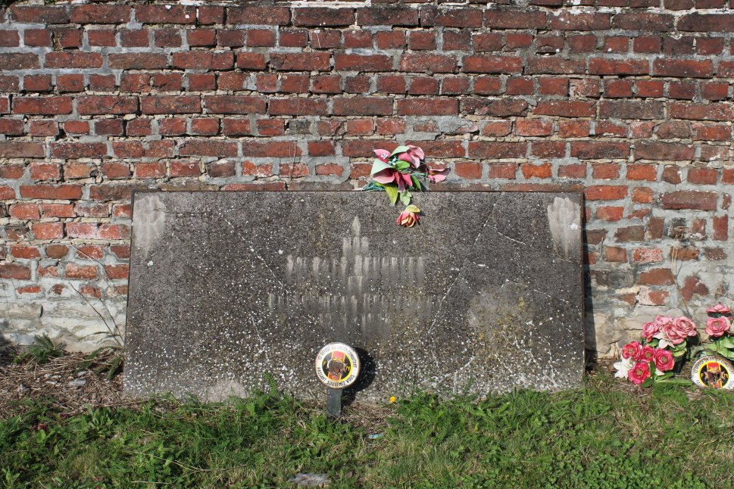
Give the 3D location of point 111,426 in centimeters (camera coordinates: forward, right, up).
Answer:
(244, -108, -77)

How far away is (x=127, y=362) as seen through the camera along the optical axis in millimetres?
2716

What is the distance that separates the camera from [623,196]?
117 inches

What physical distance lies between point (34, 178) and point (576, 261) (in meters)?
2.77

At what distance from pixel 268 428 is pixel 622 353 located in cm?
178

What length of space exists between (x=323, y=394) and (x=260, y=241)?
776 mm

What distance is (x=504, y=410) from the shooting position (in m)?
2.52

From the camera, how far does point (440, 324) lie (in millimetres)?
2718

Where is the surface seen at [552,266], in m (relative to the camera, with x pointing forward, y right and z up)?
(2.75, 0.88, -0.10)

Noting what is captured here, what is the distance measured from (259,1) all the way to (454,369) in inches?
79.9

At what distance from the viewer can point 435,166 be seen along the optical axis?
2.95m

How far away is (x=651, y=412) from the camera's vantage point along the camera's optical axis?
8.24ft

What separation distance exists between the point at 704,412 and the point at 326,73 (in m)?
2.34

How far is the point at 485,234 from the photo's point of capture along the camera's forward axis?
2765 millimetres

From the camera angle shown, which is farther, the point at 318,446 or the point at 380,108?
the point at 380,108

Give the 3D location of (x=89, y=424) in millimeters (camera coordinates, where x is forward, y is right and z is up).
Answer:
(2434, -1176, -761)

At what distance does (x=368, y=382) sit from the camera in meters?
2.67

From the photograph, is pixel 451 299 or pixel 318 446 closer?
pixel 318 446

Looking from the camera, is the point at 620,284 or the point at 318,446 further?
the point at 620,284

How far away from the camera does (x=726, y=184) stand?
296 cm

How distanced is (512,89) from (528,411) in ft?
5.12
